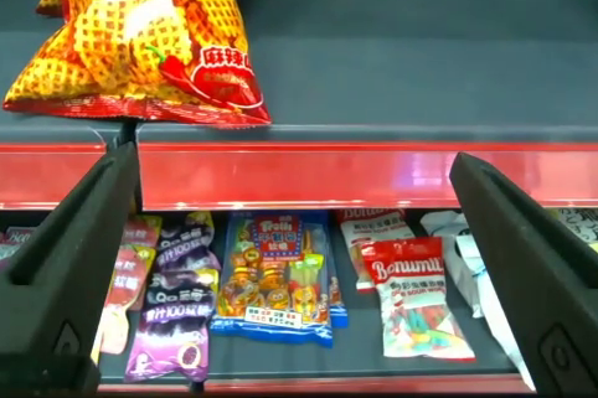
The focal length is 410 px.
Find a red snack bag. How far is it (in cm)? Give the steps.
Position in the image: (405, 263)
Edge pixels: (403, 239), (429, 356)
Size in the image = √((429 − 403)² + (356 − 239)²) = 120 px
Physical size ≈ 16.7 cm
Distance from the camera = focal length × physical size / size in the image = 410 × 16.7 / 120 = 57.1 cm
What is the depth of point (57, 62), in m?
0.219
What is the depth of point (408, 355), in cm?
52.7
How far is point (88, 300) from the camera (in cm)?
8.7
